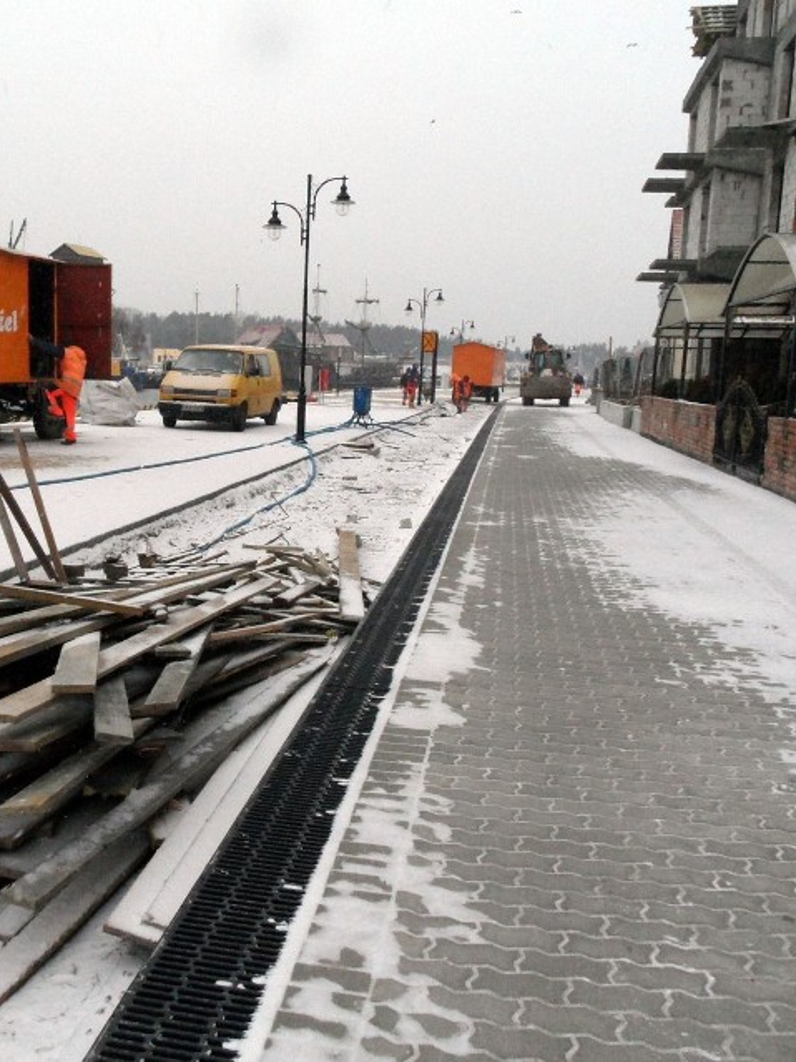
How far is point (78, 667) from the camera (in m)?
3.951
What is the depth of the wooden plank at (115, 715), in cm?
381.2
